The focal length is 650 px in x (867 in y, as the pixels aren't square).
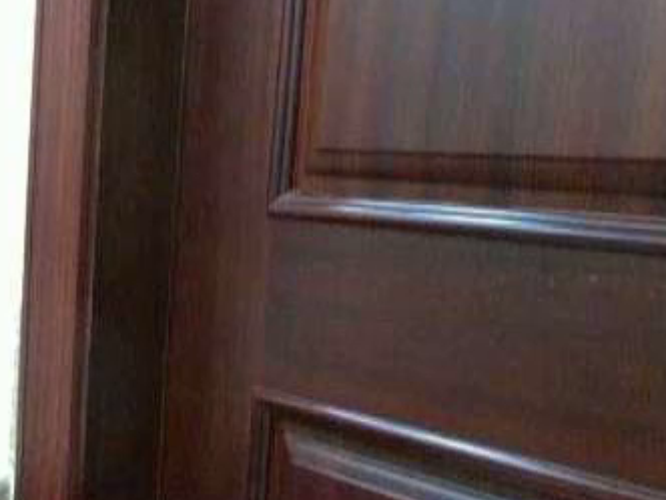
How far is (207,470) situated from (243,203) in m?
0.200

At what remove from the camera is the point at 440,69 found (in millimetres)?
539

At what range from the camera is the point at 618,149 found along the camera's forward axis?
47.2 centimetres

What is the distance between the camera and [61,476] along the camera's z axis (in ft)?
1.860

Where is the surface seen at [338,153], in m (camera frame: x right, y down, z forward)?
(0.002, -0.063, 0.581)

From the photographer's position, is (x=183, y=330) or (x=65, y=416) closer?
(x=65, y=416)

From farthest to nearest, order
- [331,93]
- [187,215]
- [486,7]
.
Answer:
[187,215] → [331,93] → [486,7]

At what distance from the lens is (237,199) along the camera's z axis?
0.627 m

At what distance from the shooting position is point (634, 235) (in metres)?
0.462

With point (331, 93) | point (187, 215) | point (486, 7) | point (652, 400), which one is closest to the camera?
point (652, 400)

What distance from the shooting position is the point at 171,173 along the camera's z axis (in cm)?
65.2

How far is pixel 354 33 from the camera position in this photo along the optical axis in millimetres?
580

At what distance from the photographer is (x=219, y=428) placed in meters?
0.623

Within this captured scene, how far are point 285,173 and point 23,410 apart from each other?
11.70 inches

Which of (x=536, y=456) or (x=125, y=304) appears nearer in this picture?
(x=536, y=456)

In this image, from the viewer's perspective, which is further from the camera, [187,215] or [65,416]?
[187,215]

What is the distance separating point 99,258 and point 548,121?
388 mm

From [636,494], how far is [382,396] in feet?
0.652

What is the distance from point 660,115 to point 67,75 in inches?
18.72

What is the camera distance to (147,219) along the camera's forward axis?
0.628 m

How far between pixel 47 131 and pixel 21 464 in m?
0.234

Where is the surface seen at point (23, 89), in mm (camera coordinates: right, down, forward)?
(-309, -119, 645)

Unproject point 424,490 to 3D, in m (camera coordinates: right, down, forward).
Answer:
(0.073, 0.147, 0.522)
